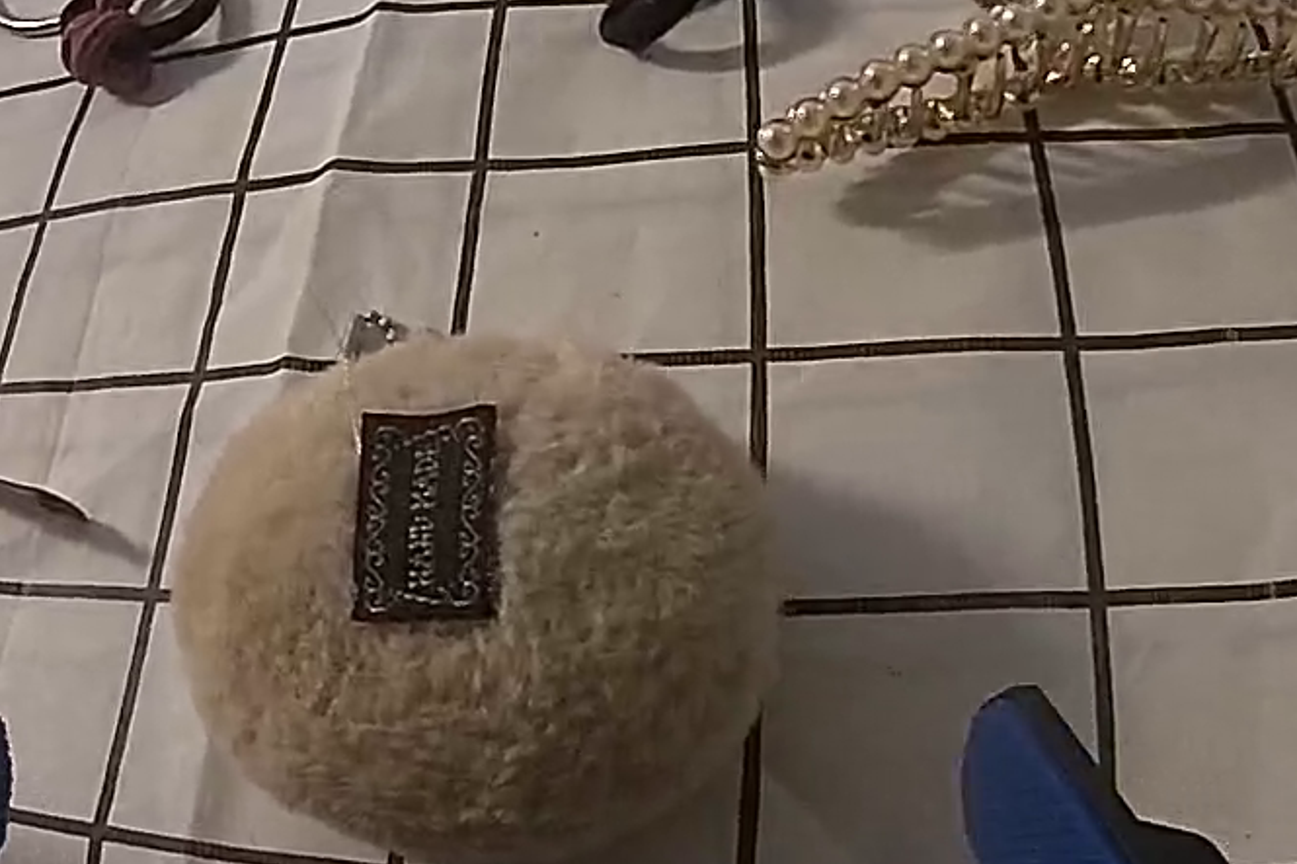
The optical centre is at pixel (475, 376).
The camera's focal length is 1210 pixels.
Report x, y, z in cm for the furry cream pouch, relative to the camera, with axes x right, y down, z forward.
(-0.1, 1.9, 12.8)

